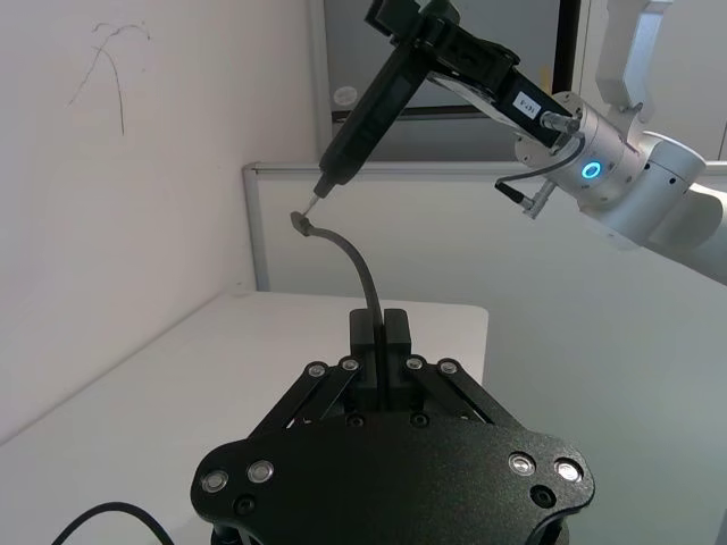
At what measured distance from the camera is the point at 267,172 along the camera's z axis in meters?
1.045

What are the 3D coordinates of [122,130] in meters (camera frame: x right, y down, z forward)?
(-0.372, -0.224, 0.687)

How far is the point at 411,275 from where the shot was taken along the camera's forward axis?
3.353ft

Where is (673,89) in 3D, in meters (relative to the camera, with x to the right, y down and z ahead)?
(0.715, -0.427, 1.018)

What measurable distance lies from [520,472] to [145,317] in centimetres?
79.6

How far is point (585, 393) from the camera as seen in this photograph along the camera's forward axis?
3.218 ft

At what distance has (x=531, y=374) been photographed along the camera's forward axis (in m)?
1.006

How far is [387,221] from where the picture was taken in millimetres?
1003

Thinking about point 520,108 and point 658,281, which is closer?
point 520,108

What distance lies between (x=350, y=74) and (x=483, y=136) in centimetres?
46.7

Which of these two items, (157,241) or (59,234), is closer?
(59,234)

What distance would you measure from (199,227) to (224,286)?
16.8cm

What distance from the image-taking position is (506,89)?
294 millimetres

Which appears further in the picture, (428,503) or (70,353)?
(70,353)

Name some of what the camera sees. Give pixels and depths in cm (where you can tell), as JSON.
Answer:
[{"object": "cable", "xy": [360, 269]}, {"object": "small plug", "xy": [302, 223]}, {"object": "white table", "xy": [227, 363], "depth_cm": 74.3}]

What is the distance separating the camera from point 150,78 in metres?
0.735

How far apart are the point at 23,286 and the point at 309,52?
1.113 meters

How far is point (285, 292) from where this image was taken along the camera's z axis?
113.1cm
